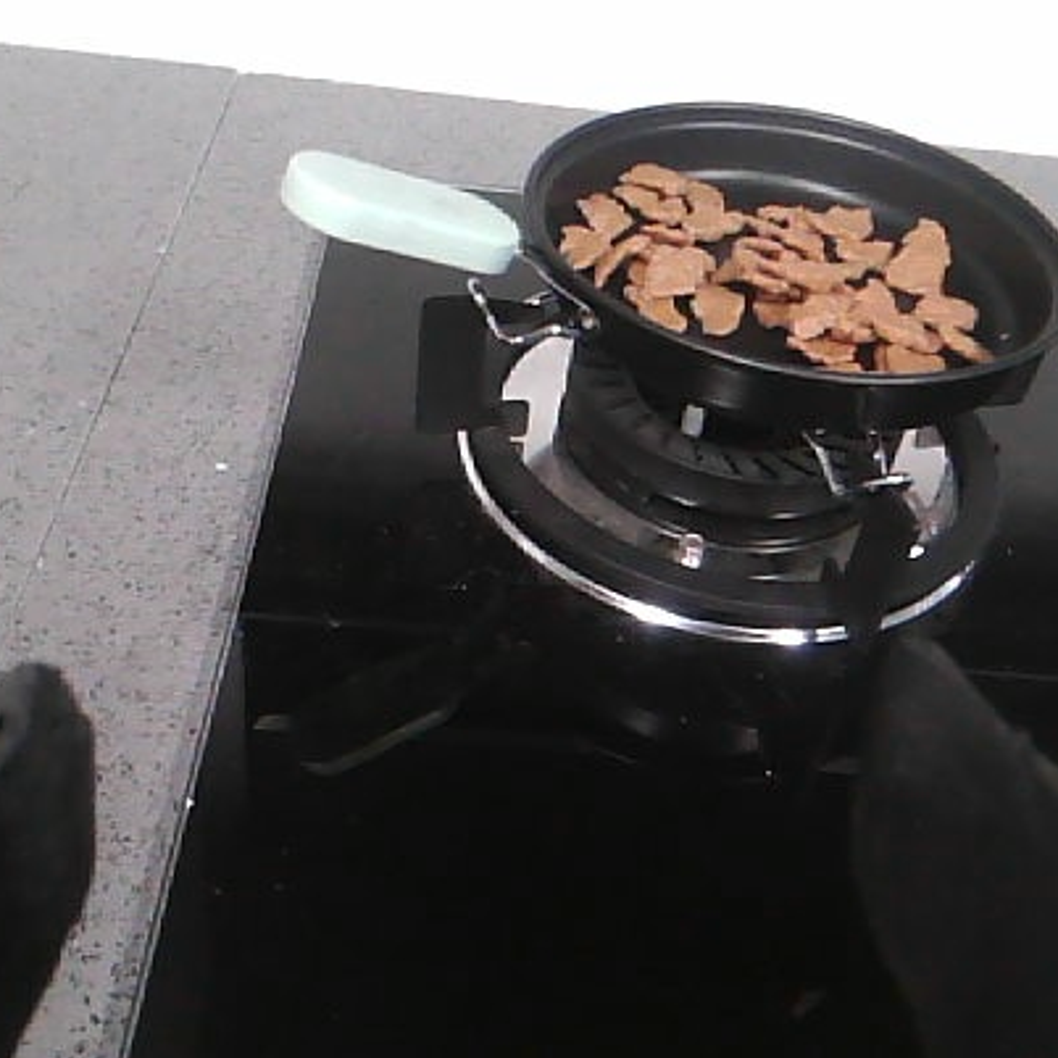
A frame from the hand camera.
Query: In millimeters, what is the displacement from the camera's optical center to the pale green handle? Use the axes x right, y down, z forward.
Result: -36, -67, 310
